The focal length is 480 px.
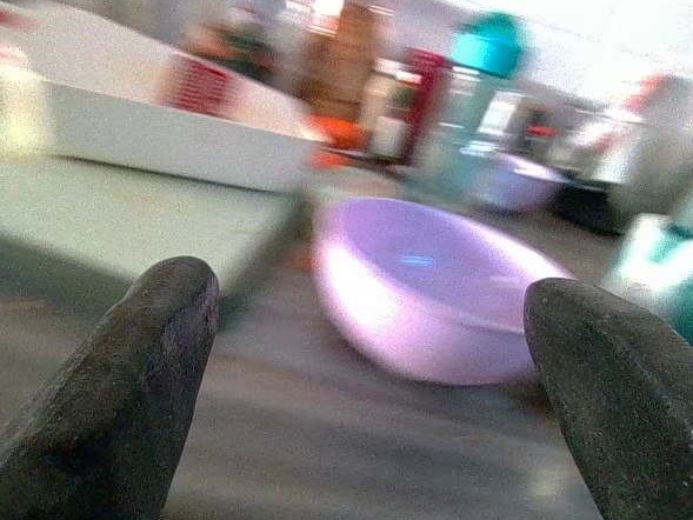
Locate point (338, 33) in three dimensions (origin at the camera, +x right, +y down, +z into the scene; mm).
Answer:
(-12, -309, 650)

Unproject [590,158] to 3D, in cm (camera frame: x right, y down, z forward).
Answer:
(36.7, -15.3, 72.0)

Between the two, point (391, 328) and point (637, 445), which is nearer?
point (637, 445)

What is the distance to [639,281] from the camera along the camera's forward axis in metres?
0.352

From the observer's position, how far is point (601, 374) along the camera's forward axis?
75mm

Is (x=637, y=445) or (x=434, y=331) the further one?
(x=434, y=331)

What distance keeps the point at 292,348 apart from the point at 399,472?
0.257ft

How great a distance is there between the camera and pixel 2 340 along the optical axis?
7.45 inches

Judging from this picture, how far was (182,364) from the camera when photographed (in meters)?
0.078

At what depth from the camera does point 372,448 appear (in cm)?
19.5

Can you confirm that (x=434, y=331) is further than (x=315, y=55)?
No

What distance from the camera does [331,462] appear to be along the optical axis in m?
0.184

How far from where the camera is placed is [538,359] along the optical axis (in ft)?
0.320

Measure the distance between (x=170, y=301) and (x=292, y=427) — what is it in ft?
0.430

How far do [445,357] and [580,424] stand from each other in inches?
5.38

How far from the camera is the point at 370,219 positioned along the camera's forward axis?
0.905ft

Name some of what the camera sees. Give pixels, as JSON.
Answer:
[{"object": "lilac bowl", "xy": [433, 288]}]

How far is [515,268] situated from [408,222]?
0.071 m
